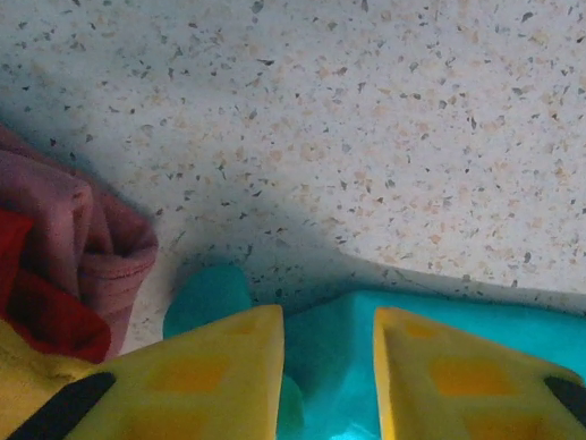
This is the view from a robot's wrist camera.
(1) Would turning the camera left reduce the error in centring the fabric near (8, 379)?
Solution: yes
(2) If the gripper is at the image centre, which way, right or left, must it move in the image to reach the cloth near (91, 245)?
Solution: left
